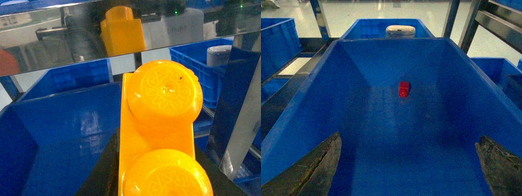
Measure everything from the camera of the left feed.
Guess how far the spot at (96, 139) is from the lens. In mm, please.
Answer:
594 millimeters
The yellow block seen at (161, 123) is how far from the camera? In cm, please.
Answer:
6.3 centimeters
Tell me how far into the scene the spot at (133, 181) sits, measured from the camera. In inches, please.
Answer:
2.4 inches
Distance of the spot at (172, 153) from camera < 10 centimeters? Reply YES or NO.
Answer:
YES
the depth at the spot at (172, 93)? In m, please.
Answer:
0.063 meters
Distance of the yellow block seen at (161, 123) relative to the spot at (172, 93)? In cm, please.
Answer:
1.1 centimeters
